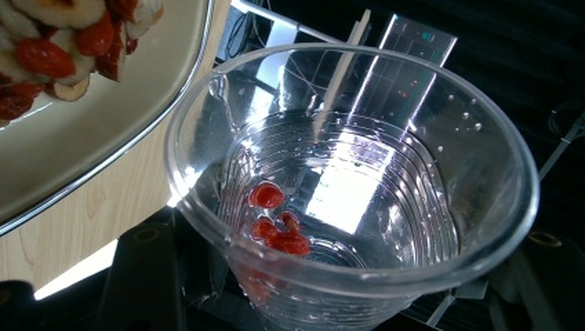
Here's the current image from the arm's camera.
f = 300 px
Find the cup. Give the pixel, then the depth in cm. Answer: 385,171, 15 cm
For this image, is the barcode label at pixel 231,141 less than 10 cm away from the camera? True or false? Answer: I'd need a view that shows the barcode label, and this one doesn't.
